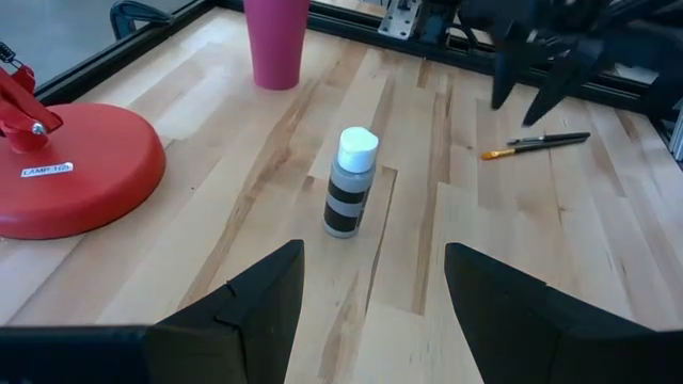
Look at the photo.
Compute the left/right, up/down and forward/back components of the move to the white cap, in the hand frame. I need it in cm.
Left by 0.2 cm / up by 0.4 cm / forward by 13.5 cm
